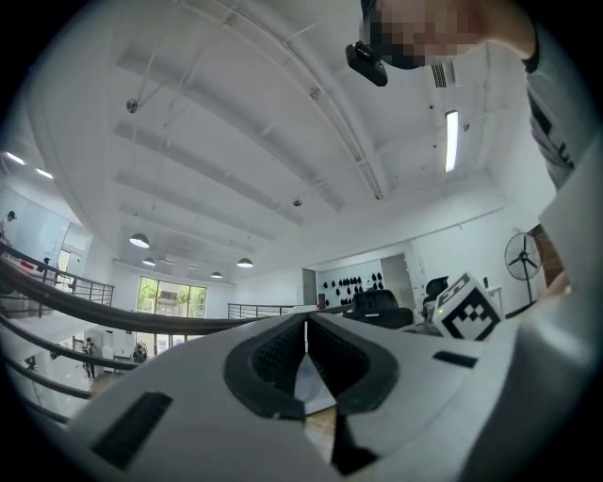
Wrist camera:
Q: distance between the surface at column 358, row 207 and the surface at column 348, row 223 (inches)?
21.8 inches

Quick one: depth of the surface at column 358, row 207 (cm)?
388.3 centimeters

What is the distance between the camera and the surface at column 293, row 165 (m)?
2.655 meters

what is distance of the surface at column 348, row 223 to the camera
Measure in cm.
401.4 centimeters

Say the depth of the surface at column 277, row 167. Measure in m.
2.722 meters

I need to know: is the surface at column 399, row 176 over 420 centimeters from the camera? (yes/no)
No

